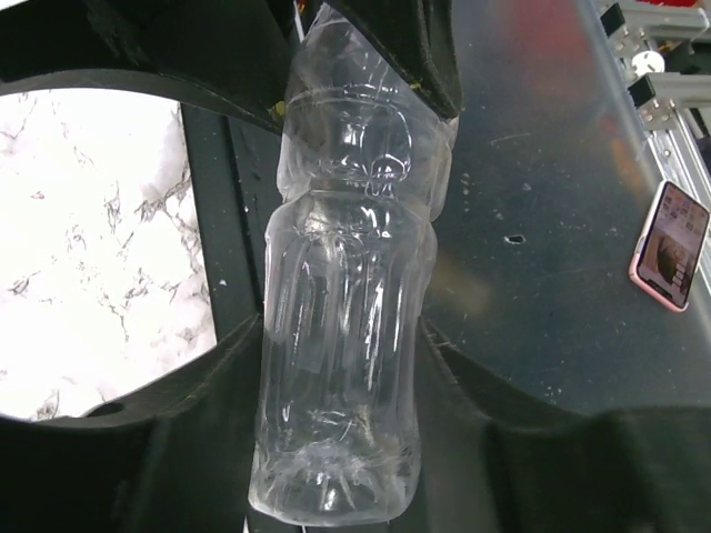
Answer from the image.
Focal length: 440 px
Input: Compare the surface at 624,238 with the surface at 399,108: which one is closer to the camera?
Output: the surface at 399,108
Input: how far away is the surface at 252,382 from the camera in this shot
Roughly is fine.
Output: around 117 mm
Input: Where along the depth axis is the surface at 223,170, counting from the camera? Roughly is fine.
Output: around 372 mm
